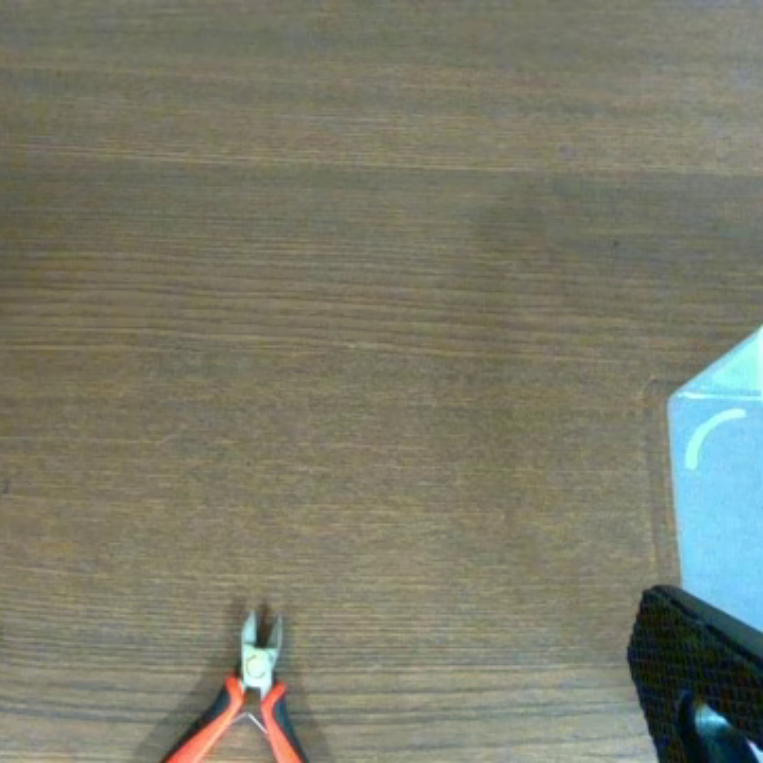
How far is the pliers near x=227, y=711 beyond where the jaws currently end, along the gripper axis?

11.9 centimeters

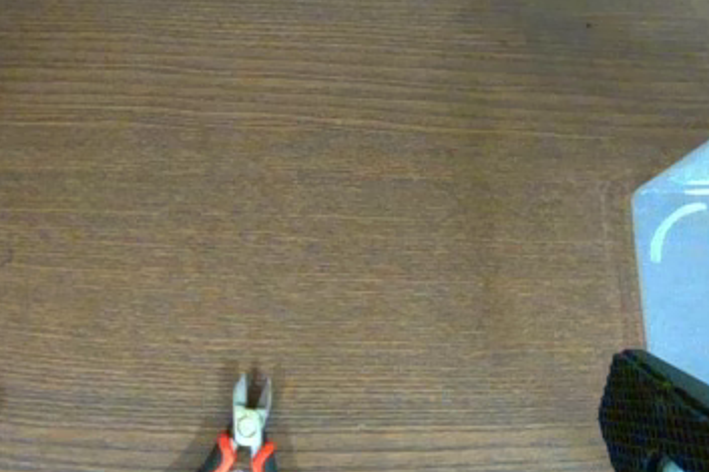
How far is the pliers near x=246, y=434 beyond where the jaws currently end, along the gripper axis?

12.7 centimeters

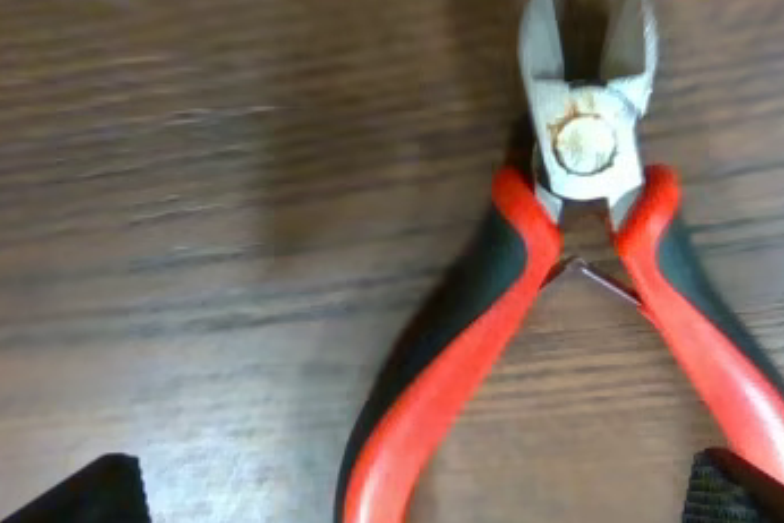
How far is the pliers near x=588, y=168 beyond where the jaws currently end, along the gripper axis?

1.9 centimeters

